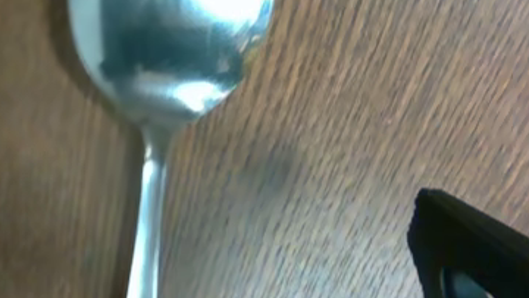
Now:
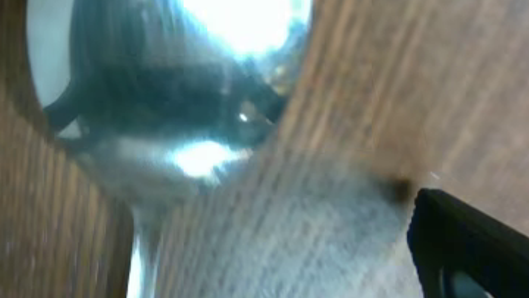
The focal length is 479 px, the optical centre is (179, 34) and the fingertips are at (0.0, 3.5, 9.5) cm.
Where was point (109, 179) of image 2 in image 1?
[126, 109]
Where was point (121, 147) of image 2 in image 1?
[136, 85]
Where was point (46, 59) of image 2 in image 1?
[81, 20]
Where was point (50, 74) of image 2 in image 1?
[84, 31]
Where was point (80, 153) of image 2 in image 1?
[104, 92]
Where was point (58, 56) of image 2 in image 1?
[90, 18]
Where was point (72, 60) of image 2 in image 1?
[101, 22]
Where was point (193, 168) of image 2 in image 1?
[191, 104]
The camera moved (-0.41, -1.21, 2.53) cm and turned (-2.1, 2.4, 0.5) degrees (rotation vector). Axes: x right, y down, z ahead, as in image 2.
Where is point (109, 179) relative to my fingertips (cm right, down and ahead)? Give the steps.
Match in image 1: (126, 109)
Lens distortion: small
Without the rotation = (126, 109) rotated by (2.1, -2.4, -0.5) degrees = (106, 92)
Parallax in y = 92 - 179 = -87 px
Pixels from centre = 92 - 34 = 58 px
Depth = (focal length * move down - pixels from centre * move ahead) / parallax = (479 * (-1.21) - 58 * 2.53) / (-87) = (-579.59 - 146.74) / (-87) = -726.33 / (-87) = 8.3 cm
Right of the camera = (x - centre x) * depth / focal length = (109 - 179) * 8.3 / 479 = -1.2 cm
Down from the camera = (y - centre y) * depth / focal length = (179 - 34) * 8.3 / 479 = 2.5 cm
Offset = (right, down, depth) - fingertips = (-1.2, 2.5, 8.3) - (0.0, 3.5, 9.5) = (-1.2, -1.0, -1.2) cm
Would the fingertips close on that exact spot? maybe
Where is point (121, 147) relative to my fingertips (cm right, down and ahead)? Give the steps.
Match in image 1: (136, 85)
Lens distortion: small
Without the rotation = (136, 85) rotated by (2.1, -2.4, -0.5) degrees = (116, 68)
Parallax in y = 68 - 147 = -79 px
Pixels from centre = 68 - 34 = 34 px
Depth = (focal length * move down - pixels from centre * move ahead) / parallax = (479 * (-1.21) - 34 * 2.53) / (-79) = (-579.59 - 86.02) / (-79) = -665.61 / (-79) = 8.4 cm
Right of the camera = (x - centre x) * depth / focal length = (121 - 179) * 8.4 / 479 = -1.0 cm
Down from the camera = (y - centre y) * depth / focal length = (147 - 34) * 8.4 / 479 = 2.0 cm
Offset = (right, down, depth) - fingertips = (-1.0, 2.0, 8.4) - (0.0, 3.5, 9.5) = (-1.0, -1.5, -1.1) cm
Would the fingertips close on that exact spot? maybe
